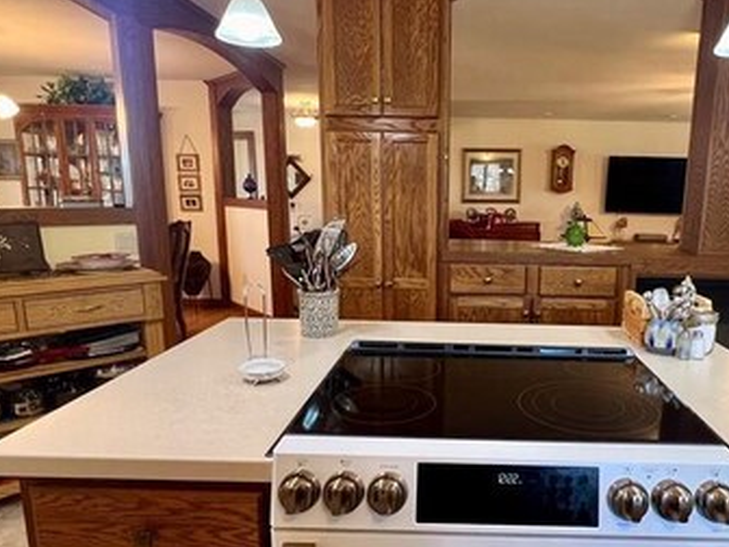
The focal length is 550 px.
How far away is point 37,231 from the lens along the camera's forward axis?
2.77 m

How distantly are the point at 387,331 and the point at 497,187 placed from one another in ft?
21.2

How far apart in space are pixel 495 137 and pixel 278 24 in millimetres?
4568

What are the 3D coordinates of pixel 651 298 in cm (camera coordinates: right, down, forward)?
(84, 7, 145)

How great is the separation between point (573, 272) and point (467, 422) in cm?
182

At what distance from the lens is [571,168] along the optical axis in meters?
7.50

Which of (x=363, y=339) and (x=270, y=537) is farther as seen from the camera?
(x=363, y=339)

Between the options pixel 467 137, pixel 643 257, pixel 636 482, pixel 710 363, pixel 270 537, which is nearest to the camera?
pixel 636 482

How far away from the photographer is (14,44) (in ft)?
15.9

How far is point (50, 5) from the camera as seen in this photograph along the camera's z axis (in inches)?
149

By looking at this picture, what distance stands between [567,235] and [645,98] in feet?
11.8

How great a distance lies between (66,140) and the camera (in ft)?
16.1

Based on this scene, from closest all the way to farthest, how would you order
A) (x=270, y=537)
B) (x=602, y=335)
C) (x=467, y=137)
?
(x=270, y=537)
(x=602, y=335)
(x=467, y=137)

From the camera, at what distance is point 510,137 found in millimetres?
7680

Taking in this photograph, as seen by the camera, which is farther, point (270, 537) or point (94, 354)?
point (94, 354)

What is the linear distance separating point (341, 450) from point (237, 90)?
17.0 ft

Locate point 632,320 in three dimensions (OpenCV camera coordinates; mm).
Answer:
(808, 140, 1511)

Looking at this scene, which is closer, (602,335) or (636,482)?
(636,482)

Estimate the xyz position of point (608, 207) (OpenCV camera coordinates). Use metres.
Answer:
(3.57, -0.96, 7.46)

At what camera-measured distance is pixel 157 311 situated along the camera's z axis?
2825mm

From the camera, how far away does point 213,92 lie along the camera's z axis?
5.70 m

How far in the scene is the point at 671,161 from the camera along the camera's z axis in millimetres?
7168

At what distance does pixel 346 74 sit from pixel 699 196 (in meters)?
1.79
